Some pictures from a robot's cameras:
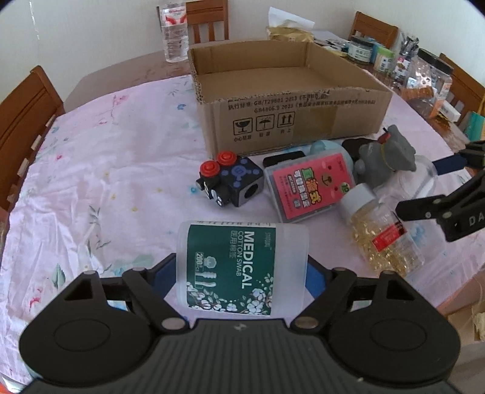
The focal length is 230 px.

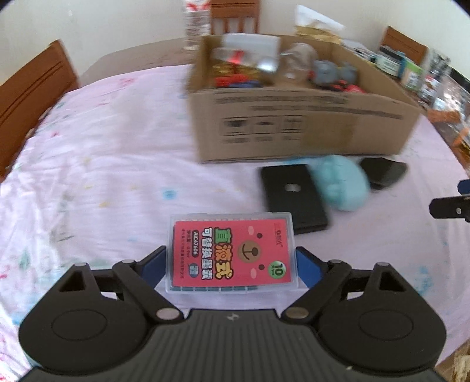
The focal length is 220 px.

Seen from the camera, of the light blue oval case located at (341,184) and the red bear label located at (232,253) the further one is the light blue oval case.
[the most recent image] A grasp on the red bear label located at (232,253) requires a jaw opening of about 4.3 centimeters.
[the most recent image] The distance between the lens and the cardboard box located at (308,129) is 18.0 centimeters.
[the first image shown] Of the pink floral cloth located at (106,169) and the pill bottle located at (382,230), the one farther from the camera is the pink floral cloth.
